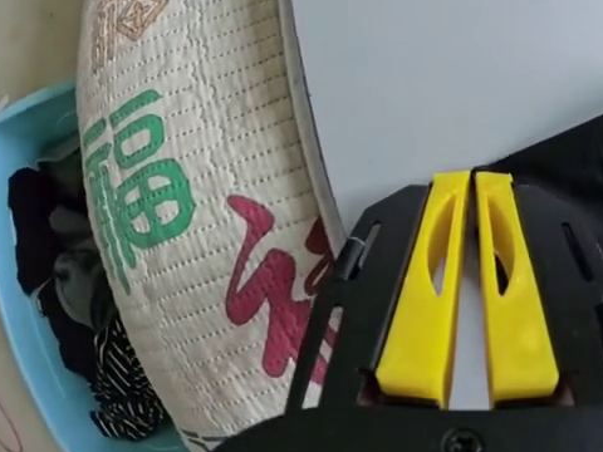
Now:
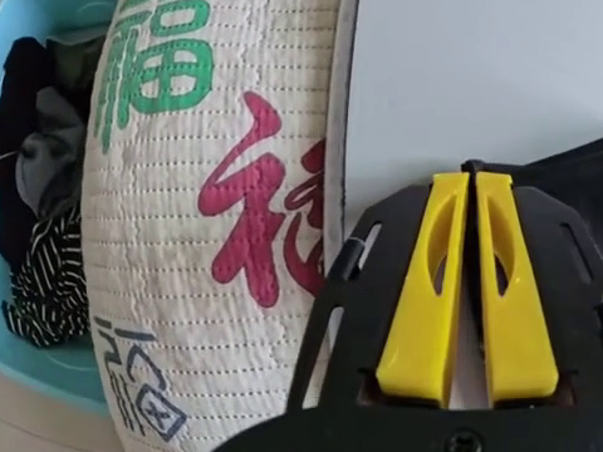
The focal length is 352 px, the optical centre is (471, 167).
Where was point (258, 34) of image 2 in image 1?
[217, 130]
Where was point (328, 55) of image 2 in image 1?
[292, 128]
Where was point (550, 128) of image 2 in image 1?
[548, 124]
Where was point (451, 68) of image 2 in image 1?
[424, 98]
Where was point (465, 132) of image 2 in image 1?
[458, 163]
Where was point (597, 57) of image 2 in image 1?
[580, 21]
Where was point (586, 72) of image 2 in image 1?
[571, 44]
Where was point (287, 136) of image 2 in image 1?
[283, 226]
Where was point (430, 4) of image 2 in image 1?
[379, 33]
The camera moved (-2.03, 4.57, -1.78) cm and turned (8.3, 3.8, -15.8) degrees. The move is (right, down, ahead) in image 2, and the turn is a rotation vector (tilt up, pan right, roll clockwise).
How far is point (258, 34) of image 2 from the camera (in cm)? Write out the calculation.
Match in image 1: (217, 130)
Lens distortion: too large to triangulate
Depth ≈ 19.2 cm
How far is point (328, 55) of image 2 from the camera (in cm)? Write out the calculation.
Match in image 1: (292, 128)
Lens distortion: too large to triangulate
Depth ≈ 20.8 cm
